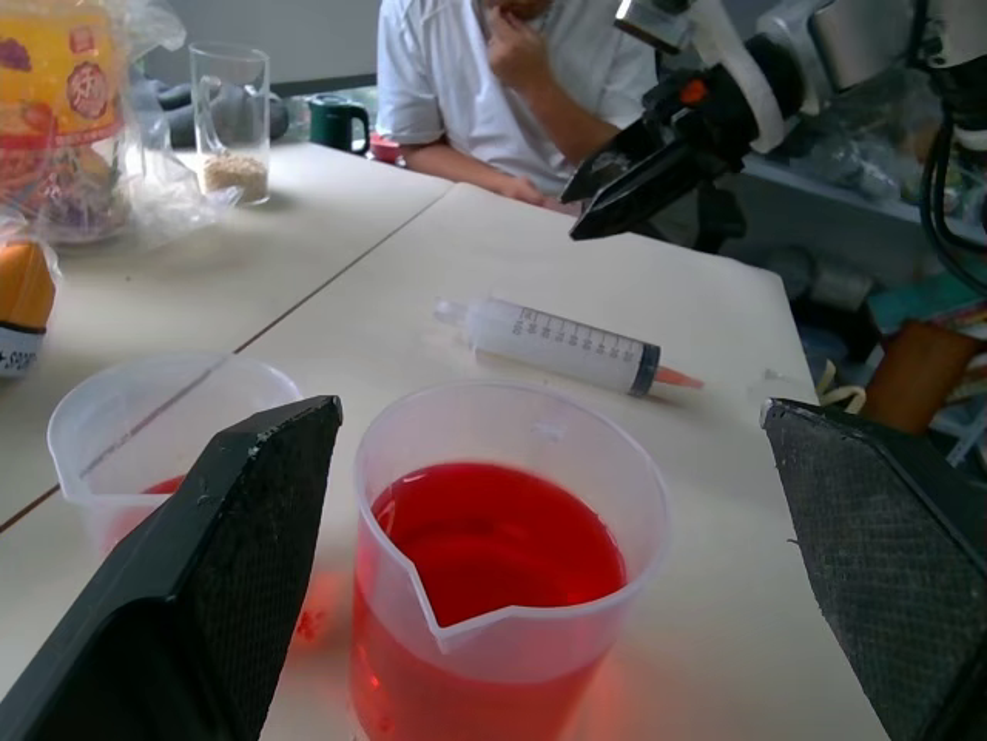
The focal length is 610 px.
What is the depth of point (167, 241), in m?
0.46
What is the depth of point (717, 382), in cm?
45.0
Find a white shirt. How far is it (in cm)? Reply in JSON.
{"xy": [440, 91], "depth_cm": 98.5}
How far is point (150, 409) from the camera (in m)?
0.22
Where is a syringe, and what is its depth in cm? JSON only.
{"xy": [560, 346], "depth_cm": 39.8}
